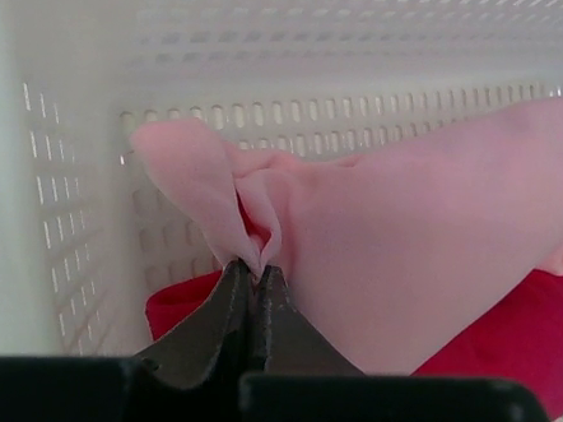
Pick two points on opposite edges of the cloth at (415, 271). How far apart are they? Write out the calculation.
Actual size: about 8.7 cm
Endpoints: (408, 140), (421, 364)
Apparent size = sqrt((421 - 408)^2 + (364 - 140)^2) = 224 px
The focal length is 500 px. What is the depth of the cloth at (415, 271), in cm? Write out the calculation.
Distance from the camera = focal length * actual size / apparent size = 500 * 8.7 / 224 = 19.4 cm
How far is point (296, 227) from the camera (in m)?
0.165
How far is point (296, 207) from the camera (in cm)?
16.5
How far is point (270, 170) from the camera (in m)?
0.167
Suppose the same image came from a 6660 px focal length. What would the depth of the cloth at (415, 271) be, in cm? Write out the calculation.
Distance from the camera = focal length * actual size / apparent size = 6660 * 8.7 / 224 = 258.7 cm
